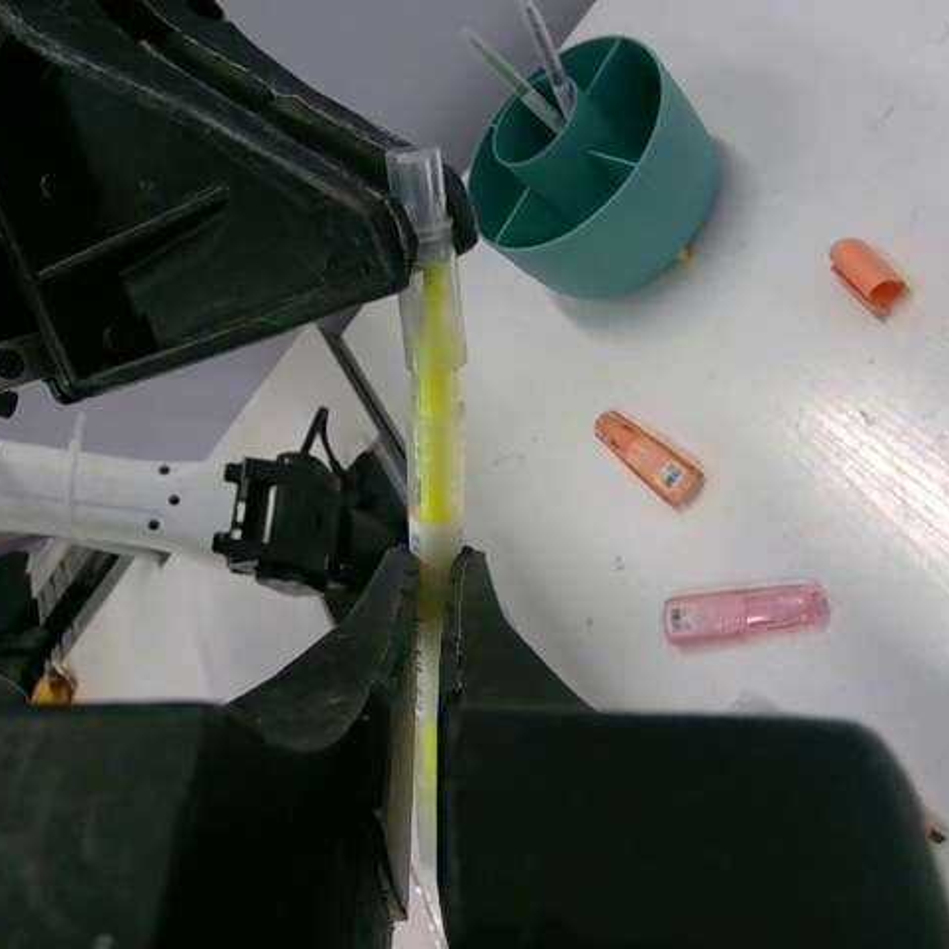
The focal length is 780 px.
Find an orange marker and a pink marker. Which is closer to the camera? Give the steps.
Orange marker: pixel (673, 475), depth ≈ 45.5 cm
Pink marker: pixel (730, 613), depth ≈ 41.0 cm
Depths: 41.0 < 45.5
Answer: pink marker
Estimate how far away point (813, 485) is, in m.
0.411
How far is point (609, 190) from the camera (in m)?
0.480
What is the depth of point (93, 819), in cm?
3.1
